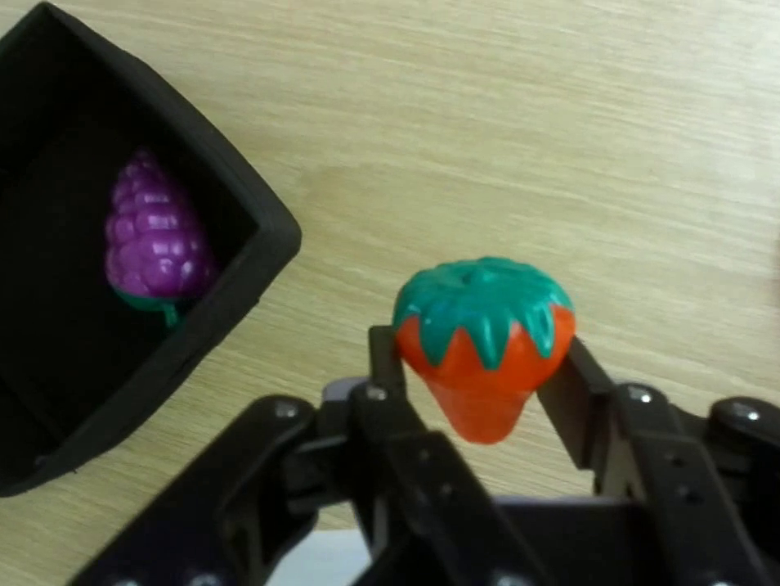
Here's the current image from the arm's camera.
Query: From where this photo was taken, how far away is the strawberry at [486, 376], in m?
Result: Looks like 0.141 m.
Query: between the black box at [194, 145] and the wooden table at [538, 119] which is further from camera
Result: The wooden table is the farther one.
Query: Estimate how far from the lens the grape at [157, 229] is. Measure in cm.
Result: About 25.8 cm.
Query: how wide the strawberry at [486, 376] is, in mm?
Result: Something like 42 mm.
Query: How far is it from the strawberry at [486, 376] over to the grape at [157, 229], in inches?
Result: Roughly 6.8 in in a straight line.
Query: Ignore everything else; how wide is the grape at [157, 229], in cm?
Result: Close to 4.3 cm.
